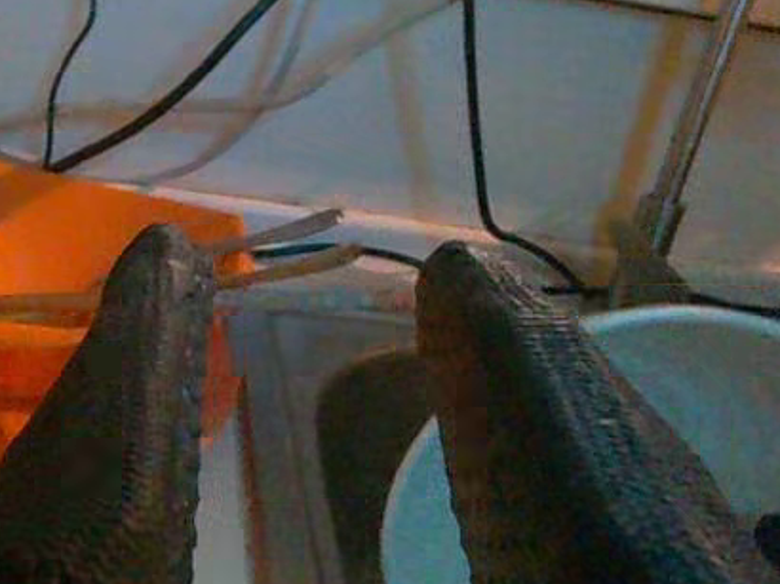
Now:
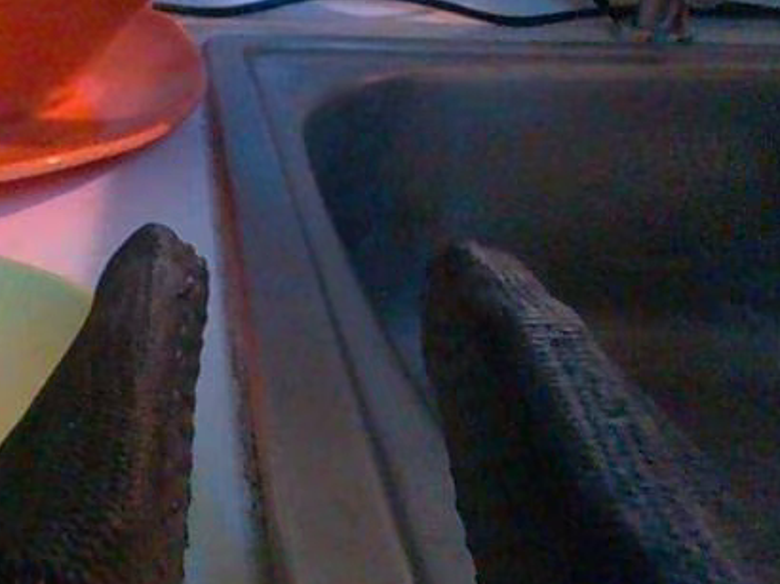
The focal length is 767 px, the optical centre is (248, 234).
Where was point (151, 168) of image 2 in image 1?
hidden
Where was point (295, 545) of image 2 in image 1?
out of view
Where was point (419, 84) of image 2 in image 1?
[414, 360]
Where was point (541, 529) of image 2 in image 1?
on the gripper
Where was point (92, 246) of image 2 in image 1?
hidden
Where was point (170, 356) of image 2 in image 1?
on the gripper
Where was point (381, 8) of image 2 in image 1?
[386, 267]
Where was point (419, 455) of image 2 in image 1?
out of view
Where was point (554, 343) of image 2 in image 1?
on the gripper
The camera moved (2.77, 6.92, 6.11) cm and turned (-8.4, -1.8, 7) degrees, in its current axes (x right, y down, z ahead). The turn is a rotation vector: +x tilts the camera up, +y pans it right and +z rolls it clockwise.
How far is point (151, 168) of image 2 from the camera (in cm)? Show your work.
In image 1: hidden, so can't triangulate
Depth ≈ 25.4 cm
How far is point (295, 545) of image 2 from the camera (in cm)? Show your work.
In image 1: out of view, so can't triangulate
Depth ≈ 11.9 cm
